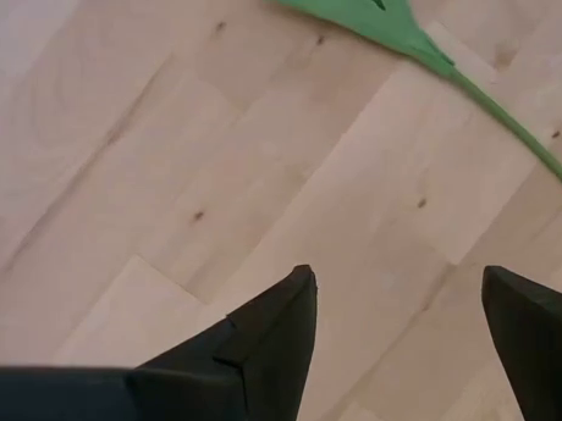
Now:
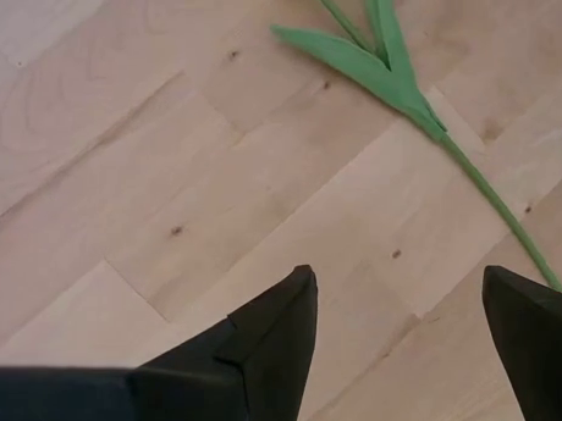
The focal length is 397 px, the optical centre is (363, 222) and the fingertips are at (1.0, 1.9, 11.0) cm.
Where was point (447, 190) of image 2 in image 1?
[465, 128]
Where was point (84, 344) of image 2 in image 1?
[133, 336]
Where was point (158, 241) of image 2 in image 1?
[182, 227]
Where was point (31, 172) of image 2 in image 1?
[53, 180]
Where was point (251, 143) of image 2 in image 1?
[253, 115]
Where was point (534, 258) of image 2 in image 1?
out of view
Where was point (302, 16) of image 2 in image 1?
out of view
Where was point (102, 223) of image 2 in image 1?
[126, 219]
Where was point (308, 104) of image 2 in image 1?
[304, 63]
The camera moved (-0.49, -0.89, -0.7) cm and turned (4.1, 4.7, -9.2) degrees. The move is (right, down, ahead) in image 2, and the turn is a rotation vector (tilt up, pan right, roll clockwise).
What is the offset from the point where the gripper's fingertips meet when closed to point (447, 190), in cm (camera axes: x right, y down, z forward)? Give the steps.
Match in image 1: (465, 128)
Lens distortion: small
Corrected for the turn = (465, 128) rotated by (-4.1, -4.7, 9.2) degrees = (441, 173)
Shift in y = 173 − 190 = -17 px
Pixels from centre = 173 − 222 = -49 px
Depth = (focal length × move down − pixels from centre × move ahead) / shift = (397 × (-0.89) − (-49) × (-0.7)) / (-17) = (-353.33 − 34.3) / (-17) = -387.63 / (-17) = 22.8 cm
Right of the camera = (x − centre x) × depth / focal length = (447 − 363) × 22.8 / 397 = 4.8 cm
Down from the camera = (y − centre y) × depth / focal length = (190 − 222) × 22.8 / 397 = -1.8 cm
From the fingertips = (right, down, depth) − fingertips = (4.8, -1.8, 22.8) − (1.0, 1.9, 11.0) = (3.8, -3.7, 11.8) cm
Is that point where the fingertips would close? no
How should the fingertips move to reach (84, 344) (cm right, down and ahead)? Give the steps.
Match in image 1: (133, 336)
Lens distortion: small
Corrected for the turn = (133, 336) rotated by (-4.1, -4.7, 9.2) degrees = (63, 330)
Shift in x = 63 − 84 = -21 px
Pixels from centre = 63 − 363 = -300 px
Depth = (focal length × move right − pixels from centre × move ahead) / shift = (397 × (-0.49) − (-300) × (-0.7)) / (-21) = (-194.53 − 210) / (-21) = -404.53 / (-21) = 19.3 cm
Right of the camera ≈ -13.7 cm
Down from the camera ≈ 6.0 cm
From the fingertips = (right, down, depth) − fingertips = (-13.7, 6.0, 19.3) − (1.0, 1.9, 11.0) = (-14.7, 4.1, 8.3) cm
Is that point where the fingertips would close? no
